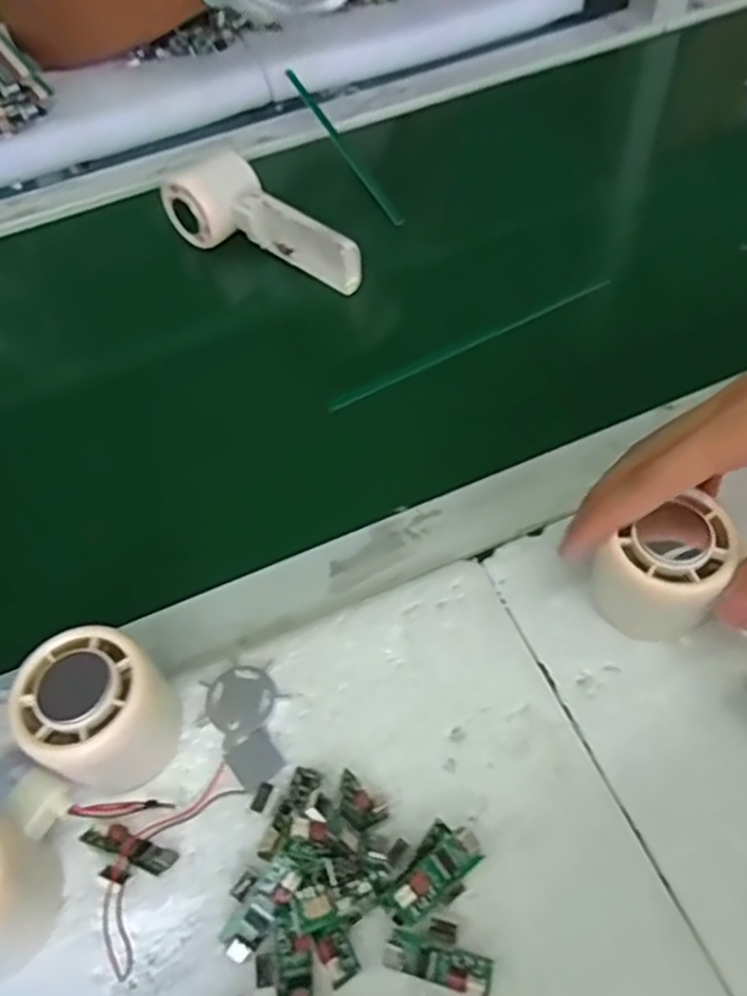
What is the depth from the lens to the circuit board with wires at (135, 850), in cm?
29.2
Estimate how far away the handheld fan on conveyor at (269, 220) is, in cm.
52.8
